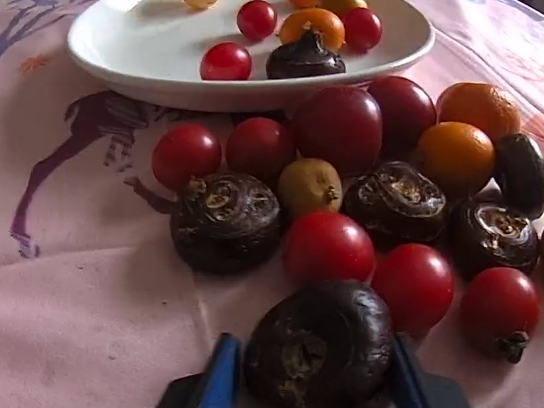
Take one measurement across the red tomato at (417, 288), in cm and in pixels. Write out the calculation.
Real size ≈ 2.8 cm
Edge pixels: (395, 248), (438, 323)
Size in the image = √((438 − 395)² + (323 − 248)²) = 86 px
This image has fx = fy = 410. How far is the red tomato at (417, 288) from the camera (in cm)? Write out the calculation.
Distance from the camera = focal length × real size ÷ size in the image = 410 × 2.8 ÷ 86 = 13.3 cm
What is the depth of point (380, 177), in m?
0.160
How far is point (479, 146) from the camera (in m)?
0.163
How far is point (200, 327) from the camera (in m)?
0.134
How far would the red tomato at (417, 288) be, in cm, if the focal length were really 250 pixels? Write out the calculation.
Distance from the camera = focal length × real size ÷ size in the image = 250 × 2.8 ÷ 86 = 8.1 cm
